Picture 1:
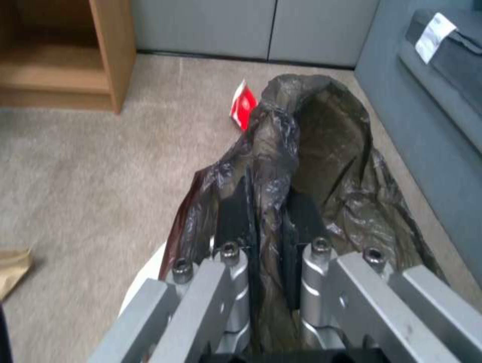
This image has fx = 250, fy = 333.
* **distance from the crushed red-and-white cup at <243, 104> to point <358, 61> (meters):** 0.61
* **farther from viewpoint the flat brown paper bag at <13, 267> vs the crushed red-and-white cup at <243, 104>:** crushed red-and-white cup
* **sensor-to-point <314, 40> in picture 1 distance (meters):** 1.12
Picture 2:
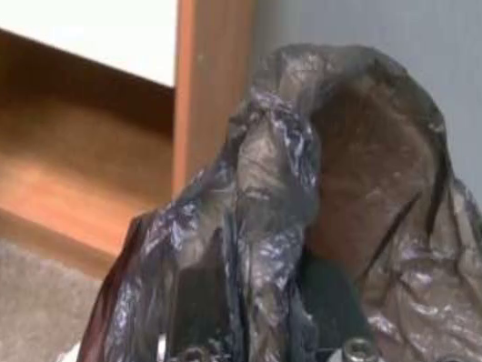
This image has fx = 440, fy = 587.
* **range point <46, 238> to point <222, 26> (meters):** 0.34
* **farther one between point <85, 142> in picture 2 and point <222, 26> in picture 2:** point <85, 142> in picture 2
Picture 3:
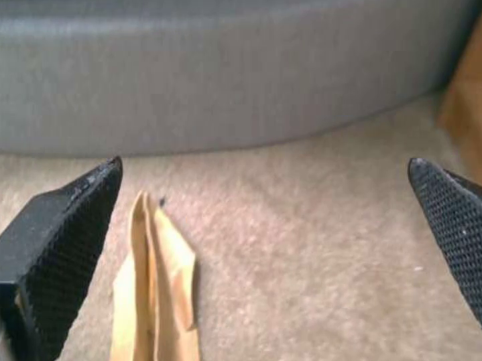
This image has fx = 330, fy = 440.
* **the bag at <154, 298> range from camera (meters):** 0.39
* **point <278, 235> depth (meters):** 0.45
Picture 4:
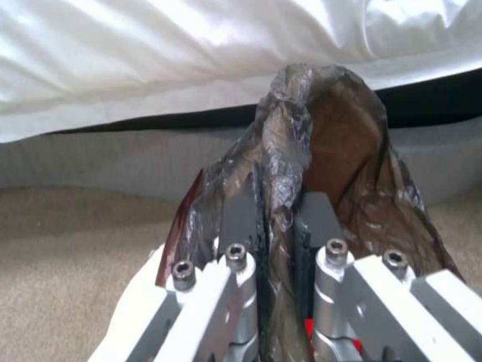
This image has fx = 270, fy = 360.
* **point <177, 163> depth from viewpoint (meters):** 0.63
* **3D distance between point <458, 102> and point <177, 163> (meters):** 0.59
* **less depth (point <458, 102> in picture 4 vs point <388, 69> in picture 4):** point <388, 69> in picture 4
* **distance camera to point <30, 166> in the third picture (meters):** 0.50
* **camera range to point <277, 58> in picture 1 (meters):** 1.15
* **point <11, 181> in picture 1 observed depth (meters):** 0.64
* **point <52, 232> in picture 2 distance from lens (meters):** 0.60
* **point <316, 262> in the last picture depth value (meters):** 0.10
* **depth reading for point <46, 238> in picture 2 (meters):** 0.61
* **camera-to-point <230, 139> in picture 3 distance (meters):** 0.48
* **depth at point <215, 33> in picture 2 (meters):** 0.45
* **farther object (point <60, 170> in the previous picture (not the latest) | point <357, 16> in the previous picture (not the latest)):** point <60, 170> in the previous picture (not the latest)
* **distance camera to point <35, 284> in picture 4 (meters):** 0.59
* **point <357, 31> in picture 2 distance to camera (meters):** 0.69
